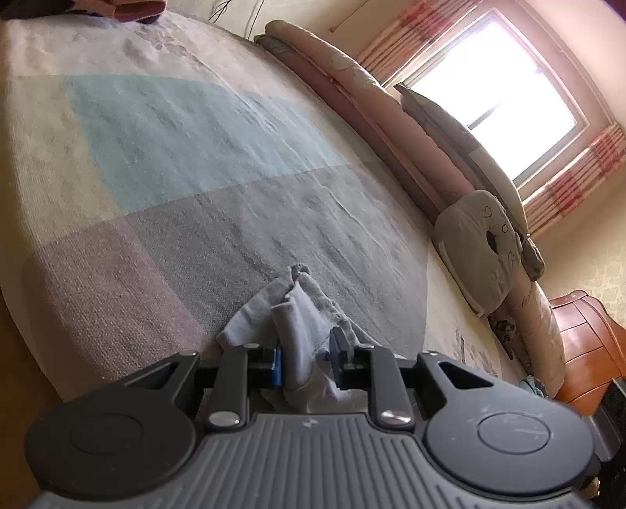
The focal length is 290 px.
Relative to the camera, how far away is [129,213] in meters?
0.140

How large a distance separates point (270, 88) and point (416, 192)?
0.558m

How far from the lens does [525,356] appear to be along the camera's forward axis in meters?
0.865

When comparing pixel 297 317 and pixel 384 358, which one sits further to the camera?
pixel 297 317

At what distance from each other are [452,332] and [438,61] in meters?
2.672

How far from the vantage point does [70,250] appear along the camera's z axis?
0.338ft

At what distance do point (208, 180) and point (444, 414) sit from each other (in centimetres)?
20.9

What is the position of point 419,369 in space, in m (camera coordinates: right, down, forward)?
(0.037, 0.036, 0.090)

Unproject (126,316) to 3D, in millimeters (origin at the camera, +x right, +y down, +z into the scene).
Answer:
(-82, 23, 111)

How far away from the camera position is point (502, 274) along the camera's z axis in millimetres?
673

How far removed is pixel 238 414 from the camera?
6.0 centimetres

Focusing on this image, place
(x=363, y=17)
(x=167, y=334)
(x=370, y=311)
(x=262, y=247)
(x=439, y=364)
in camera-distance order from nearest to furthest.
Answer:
(x=439, y=364) < (x=167, y=334) < (x=262, y=247) < (x=370, y=311) < (x=363, y=17)

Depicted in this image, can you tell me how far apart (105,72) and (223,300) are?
251mm

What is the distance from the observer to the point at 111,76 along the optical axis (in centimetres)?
18.4

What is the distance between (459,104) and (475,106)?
0.514 ft

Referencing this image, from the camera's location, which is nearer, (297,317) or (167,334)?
(167,334)

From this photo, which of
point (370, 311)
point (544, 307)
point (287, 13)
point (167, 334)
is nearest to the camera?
point (167, 334)

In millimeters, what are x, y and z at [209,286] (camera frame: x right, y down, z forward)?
(-57, 12, 157)

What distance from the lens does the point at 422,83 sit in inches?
85.25

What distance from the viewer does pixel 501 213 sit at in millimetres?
724

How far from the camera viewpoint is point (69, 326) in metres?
0.088

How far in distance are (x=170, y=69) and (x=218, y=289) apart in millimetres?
297

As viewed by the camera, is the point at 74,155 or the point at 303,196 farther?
the point at 303,196
